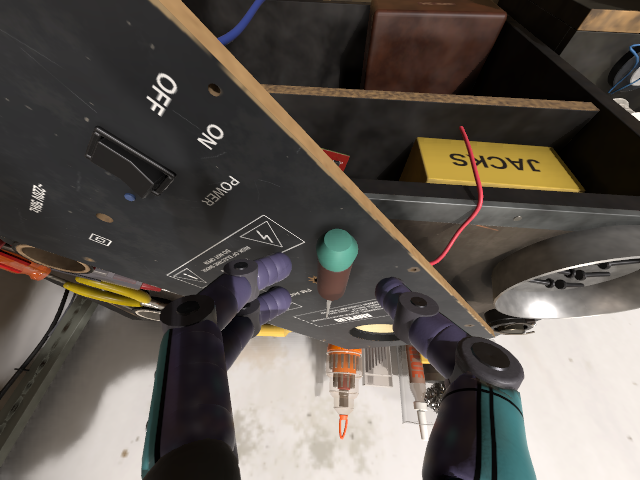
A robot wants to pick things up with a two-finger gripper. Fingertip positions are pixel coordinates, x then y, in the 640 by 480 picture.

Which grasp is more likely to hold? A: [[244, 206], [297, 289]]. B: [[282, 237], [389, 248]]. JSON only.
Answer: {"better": "B", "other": "misses"}

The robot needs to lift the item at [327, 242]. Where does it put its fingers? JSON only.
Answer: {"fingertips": [[293, 256], [373, 261]]}

